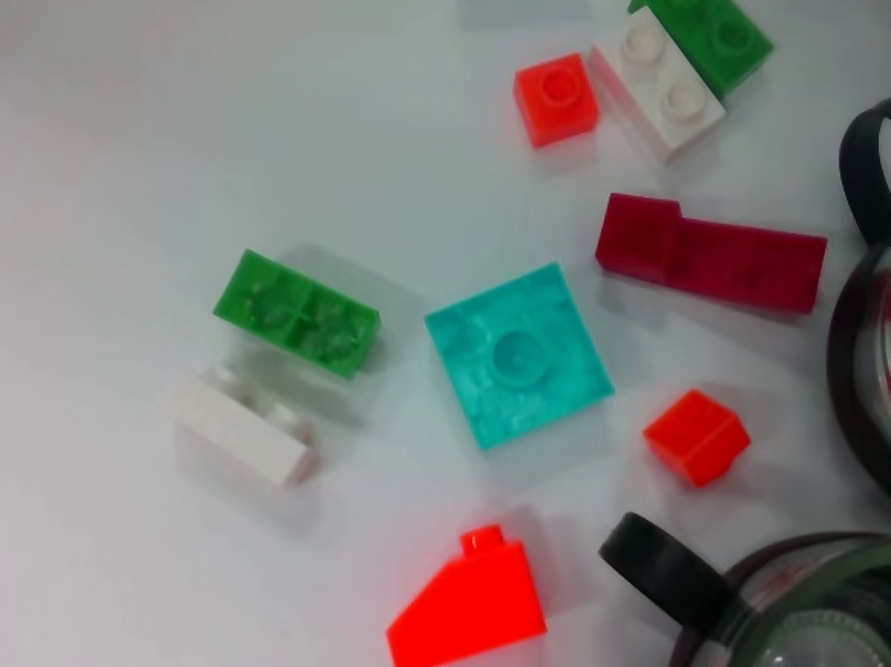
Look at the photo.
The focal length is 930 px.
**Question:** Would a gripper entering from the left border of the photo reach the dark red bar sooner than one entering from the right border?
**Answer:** no

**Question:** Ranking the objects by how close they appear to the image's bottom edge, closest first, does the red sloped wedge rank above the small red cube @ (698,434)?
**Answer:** yes

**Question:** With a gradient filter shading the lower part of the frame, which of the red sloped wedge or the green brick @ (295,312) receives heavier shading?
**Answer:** the red sloped wedge

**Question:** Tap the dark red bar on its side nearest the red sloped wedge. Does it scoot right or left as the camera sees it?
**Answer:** right

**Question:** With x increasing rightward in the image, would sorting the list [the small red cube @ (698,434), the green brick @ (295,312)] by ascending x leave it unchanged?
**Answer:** no

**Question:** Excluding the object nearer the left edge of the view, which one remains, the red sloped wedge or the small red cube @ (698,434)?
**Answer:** the small red cube

